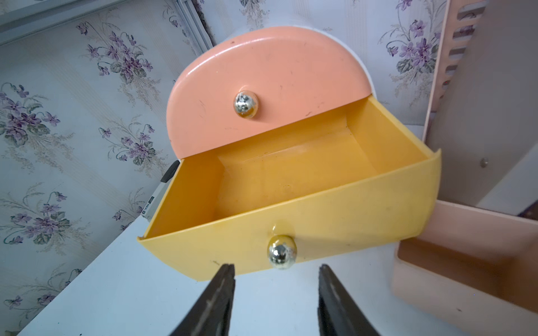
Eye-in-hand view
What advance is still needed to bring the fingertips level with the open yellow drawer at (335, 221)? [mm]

41 millimetres

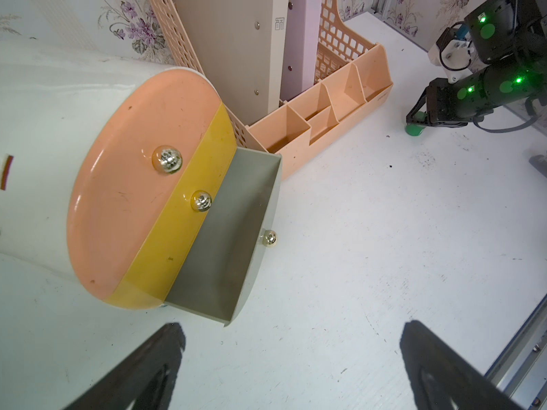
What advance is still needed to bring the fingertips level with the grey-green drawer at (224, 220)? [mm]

193 millimetres

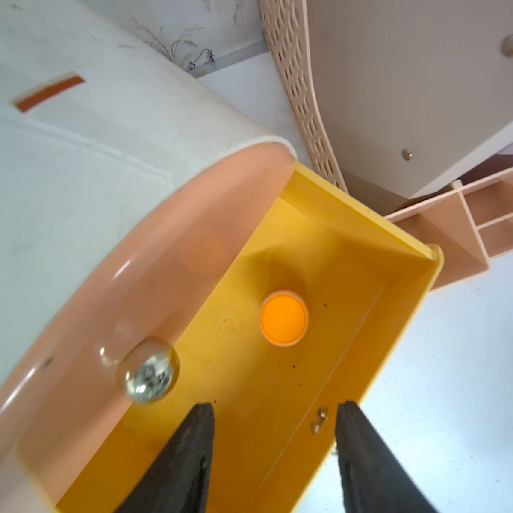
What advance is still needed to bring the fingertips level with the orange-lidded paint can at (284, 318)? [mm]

87 millimetres

